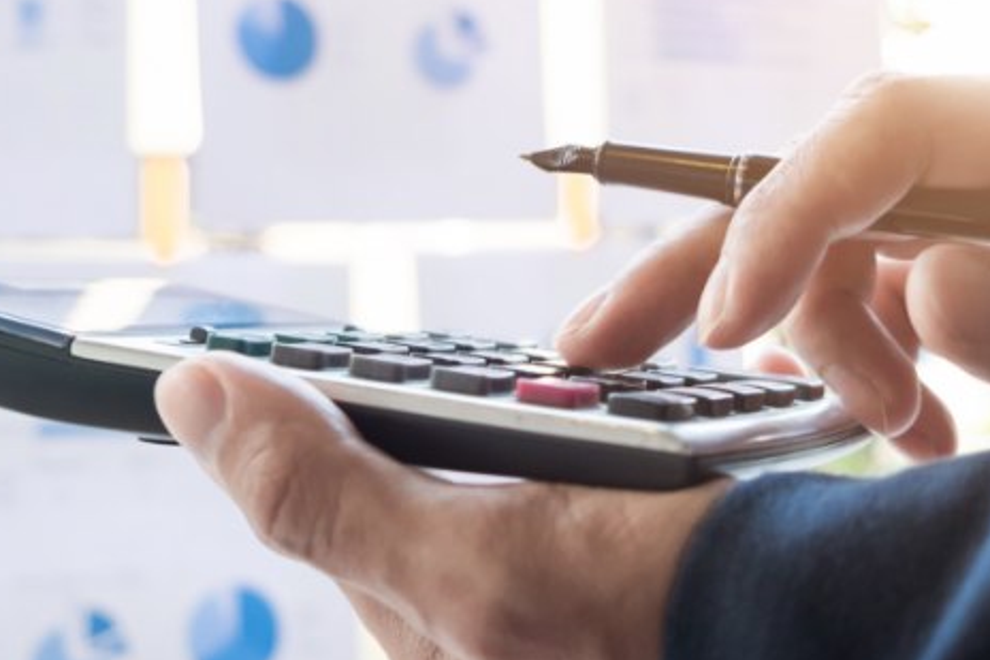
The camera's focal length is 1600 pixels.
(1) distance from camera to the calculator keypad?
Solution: 228 millimetres
